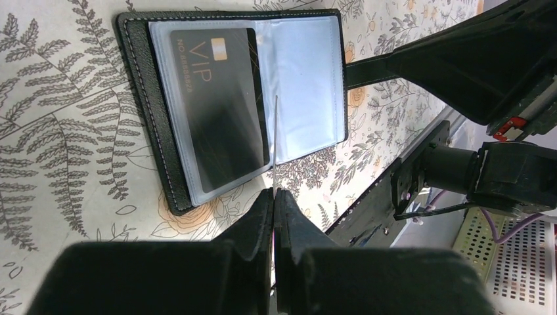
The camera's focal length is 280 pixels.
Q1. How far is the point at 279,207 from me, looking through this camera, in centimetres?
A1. about 11.2 cm

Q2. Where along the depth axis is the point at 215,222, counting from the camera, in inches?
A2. about 7.2 in

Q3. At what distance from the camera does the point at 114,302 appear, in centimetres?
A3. about 2.9 cm

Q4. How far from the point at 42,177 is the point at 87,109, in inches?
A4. about 1.3 in

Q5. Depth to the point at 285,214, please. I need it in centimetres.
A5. about 10.3 cm

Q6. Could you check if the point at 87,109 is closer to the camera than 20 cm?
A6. yes

